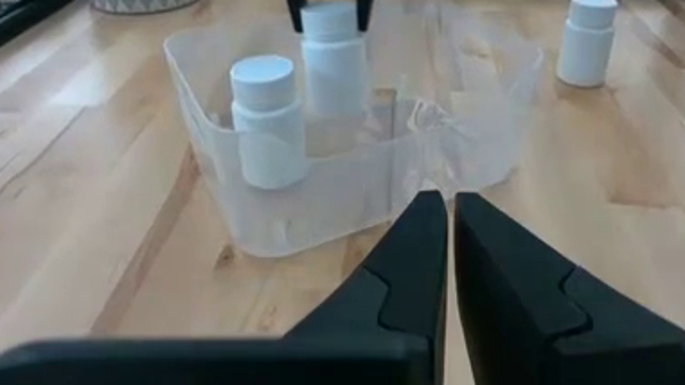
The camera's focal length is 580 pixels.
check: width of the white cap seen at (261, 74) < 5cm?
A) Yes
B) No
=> A
